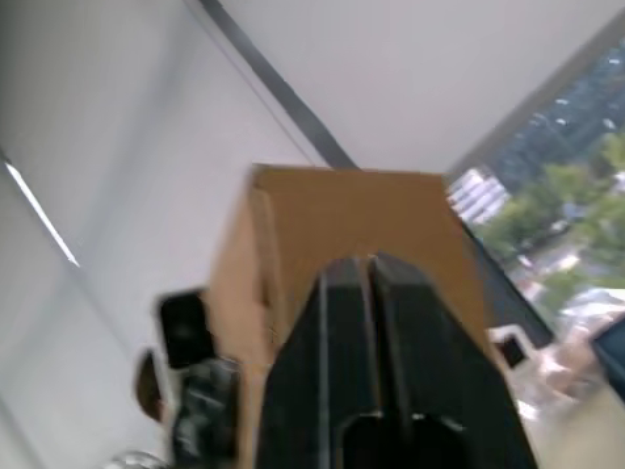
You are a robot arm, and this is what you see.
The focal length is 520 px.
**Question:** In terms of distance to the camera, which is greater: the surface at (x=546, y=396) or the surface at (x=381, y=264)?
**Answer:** The surface at (x=546, y=396)

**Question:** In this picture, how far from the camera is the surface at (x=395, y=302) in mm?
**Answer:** 75mm

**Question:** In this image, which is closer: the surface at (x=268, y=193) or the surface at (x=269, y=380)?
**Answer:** The surface at (x=269, y=380)

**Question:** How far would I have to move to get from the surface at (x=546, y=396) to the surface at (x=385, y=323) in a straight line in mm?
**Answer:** 610mm

